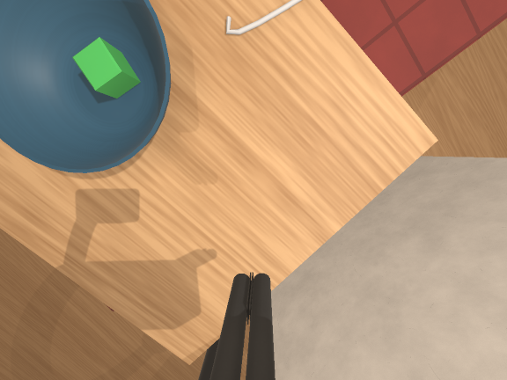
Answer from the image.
| the bowl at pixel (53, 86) left-right relation to gripper | Left. |
| remaining end effector advance to the block | 63 mm. |
| the spot at pixel (463, 328) fingertip range | 358 mm. |
| gripper lateral delta to the spot at pixel (209, 288) | Left by 58 mm. |
| axial distance tip to the bowl | 86 mm. |
